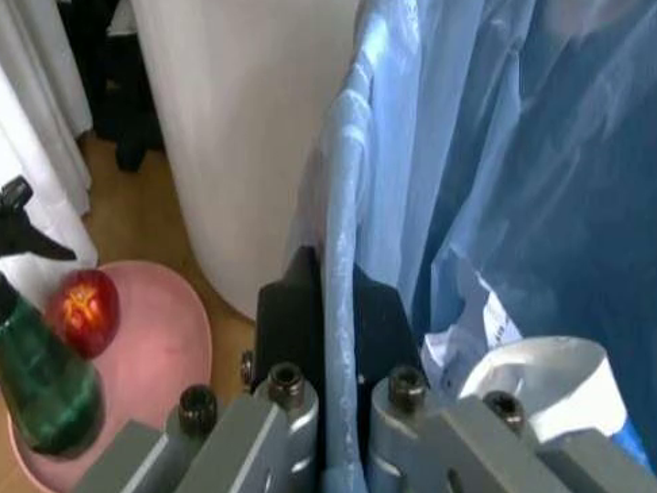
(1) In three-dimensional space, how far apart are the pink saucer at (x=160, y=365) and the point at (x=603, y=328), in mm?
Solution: 393 mm
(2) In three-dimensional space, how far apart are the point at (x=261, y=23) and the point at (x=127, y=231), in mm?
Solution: 354 mm
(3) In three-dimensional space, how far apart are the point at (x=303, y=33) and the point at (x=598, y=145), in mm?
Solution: 167 mm
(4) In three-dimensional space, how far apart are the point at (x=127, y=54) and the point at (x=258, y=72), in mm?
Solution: 408 mm
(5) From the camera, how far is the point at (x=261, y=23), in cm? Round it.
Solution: 28 cm
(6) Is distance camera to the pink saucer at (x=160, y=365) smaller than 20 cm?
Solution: no
